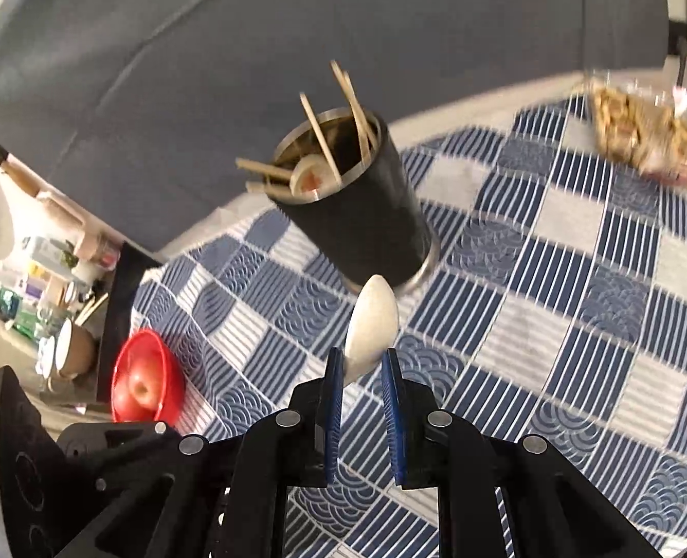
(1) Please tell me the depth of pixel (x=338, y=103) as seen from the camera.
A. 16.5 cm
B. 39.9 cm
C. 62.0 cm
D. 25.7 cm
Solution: B. 39.9 cm
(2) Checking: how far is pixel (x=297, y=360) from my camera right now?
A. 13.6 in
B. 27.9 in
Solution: A. 13.6 in
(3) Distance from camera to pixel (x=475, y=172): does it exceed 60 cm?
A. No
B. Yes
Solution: A. No
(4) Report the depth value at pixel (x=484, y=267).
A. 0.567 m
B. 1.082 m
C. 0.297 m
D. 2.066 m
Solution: C. 0.297 m
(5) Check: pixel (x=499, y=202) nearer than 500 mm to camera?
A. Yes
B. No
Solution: A. Yes
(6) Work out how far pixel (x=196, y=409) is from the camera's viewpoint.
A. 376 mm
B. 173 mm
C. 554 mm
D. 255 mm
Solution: A. 376 mm
